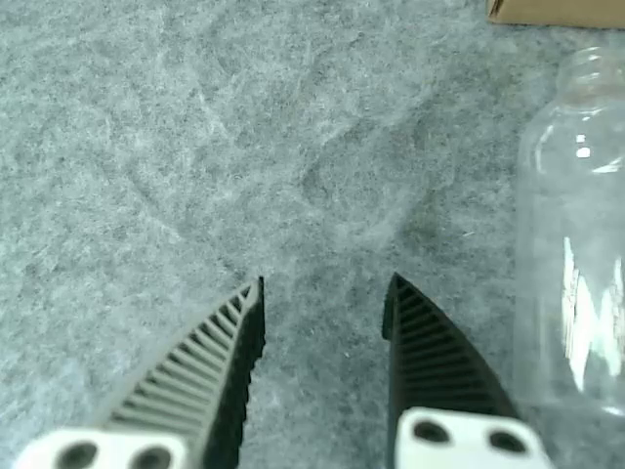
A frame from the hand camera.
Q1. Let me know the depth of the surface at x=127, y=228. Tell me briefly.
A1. It's roughly 6.3 inches from the lens.

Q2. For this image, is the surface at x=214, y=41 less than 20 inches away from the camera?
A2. yep

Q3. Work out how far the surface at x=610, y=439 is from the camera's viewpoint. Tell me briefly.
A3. 5.0 inches, roughly.

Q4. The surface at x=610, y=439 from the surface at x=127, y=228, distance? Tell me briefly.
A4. About 6.7 inches, straight-line.

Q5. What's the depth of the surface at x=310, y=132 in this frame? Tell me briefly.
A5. Looks like 6.3 inches.

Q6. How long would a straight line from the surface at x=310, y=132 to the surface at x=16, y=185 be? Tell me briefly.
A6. My estimate is 4.5 inches.

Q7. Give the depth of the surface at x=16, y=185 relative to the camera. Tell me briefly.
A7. The camera is 6.7 inches from the surface at x=16, y=185.

